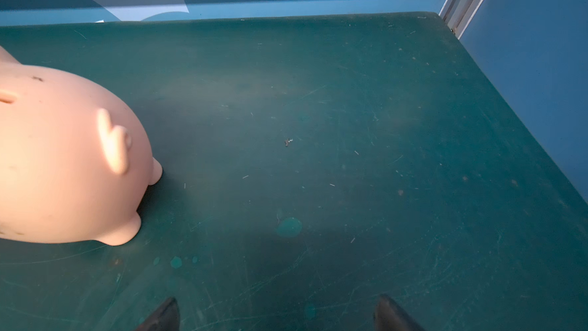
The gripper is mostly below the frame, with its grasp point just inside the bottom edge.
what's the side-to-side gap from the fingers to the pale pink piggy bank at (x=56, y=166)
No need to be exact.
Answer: left: 11 centimeters
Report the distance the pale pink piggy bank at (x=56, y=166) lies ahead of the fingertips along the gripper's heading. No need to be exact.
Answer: roughly 4 centimeters
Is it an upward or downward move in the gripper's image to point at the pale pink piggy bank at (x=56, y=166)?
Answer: up
